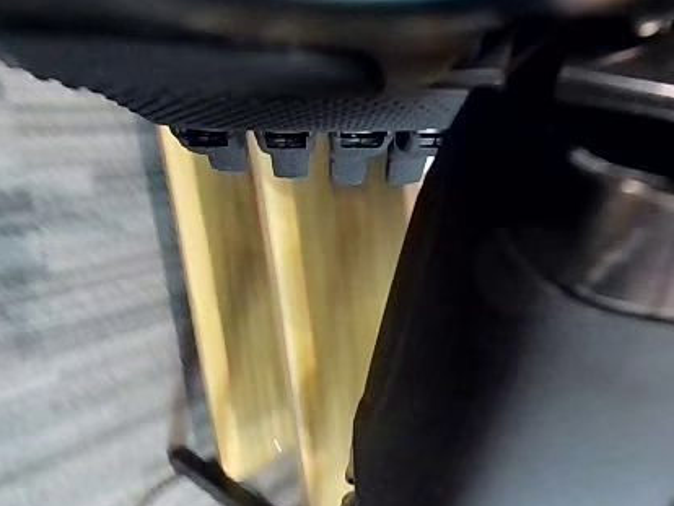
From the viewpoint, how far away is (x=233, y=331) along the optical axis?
61.4 centimetres

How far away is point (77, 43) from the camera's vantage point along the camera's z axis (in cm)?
5.3

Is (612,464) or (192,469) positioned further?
(192,469)

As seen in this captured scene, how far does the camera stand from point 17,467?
59.5 centimetres

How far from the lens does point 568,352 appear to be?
0.046m

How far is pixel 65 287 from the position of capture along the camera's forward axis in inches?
24.05

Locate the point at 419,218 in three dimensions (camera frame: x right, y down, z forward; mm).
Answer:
(10, -4, 61)

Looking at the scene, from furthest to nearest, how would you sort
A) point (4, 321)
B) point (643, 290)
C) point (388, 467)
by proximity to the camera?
point (4, 321), point (388, 467), point (643, 290)

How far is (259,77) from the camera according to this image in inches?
2.27

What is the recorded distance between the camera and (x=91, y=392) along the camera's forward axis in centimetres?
65.2

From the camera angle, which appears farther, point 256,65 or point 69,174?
point 69,174

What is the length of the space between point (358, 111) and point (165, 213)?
67.7 centimetres

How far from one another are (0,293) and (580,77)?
2.180 ft

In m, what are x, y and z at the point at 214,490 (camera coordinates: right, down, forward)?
(-0.152, 0.293, 0.614)

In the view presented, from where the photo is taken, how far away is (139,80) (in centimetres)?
6.0

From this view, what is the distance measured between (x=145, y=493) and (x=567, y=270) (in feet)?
2.685

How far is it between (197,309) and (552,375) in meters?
0.600

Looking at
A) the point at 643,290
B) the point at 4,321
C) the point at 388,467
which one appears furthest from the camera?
the point at 4,321

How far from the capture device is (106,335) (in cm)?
65.6

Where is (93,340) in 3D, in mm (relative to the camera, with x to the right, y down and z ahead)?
(-322, 115, 644)

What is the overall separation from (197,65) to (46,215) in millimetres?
629

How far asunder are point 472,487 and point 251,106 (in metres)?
0.056

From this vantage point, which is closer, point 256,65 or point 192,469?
point 256,65
